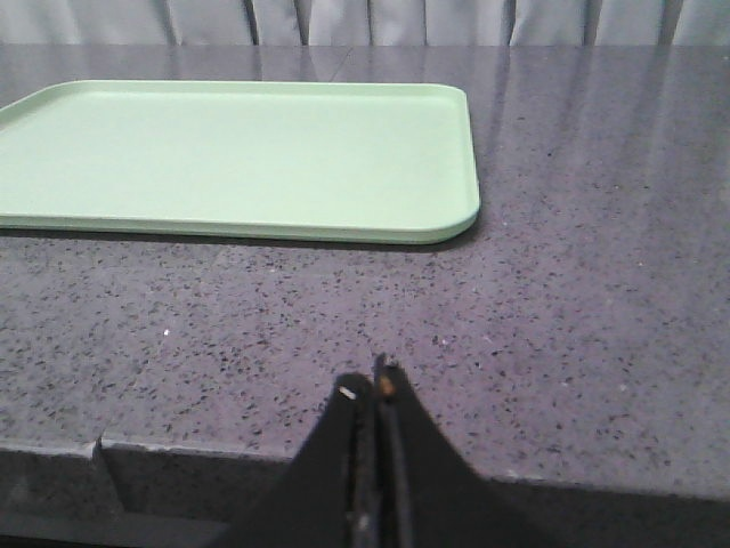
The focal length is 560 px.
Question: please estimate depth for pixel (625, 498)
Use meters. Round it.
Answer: 0.17

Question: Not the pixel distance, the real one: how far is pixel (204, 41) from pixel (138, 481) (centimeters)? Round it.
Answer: 67

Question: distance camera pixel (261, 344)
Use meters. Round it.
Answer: 0.23

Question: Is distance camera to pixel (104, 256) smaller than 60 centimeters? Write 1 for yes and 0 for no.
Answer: 1

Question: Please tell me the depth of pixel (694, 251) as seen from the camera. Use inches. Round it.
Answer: 11

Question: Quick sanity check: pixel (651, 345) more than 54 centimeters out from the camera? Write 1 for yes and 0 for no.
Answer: 0

